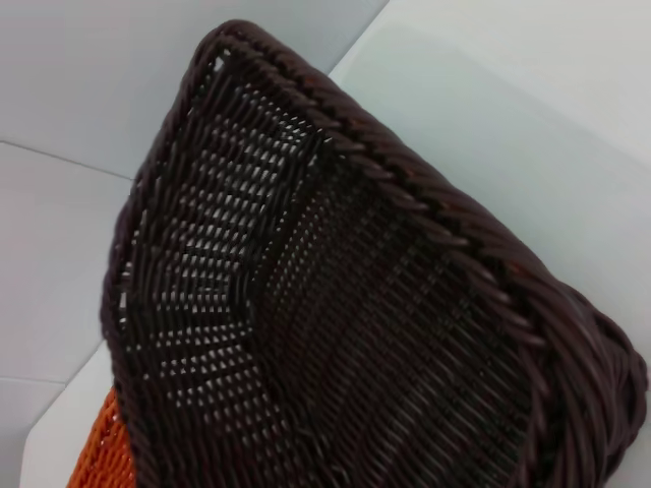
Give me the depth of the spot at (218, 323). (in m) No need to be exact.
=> 0.37 metres
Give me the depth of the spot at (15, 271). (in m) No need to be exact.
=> 0.58 metres
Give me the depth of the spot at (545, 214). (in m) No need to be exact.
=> 0.27 metres
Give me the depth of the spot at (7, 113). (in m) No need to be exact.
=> 0.43 metres
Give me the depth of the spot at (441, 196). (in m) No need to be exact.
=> 0.21 metres
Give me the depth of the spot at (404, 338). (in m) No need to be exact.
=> 0.30 metres
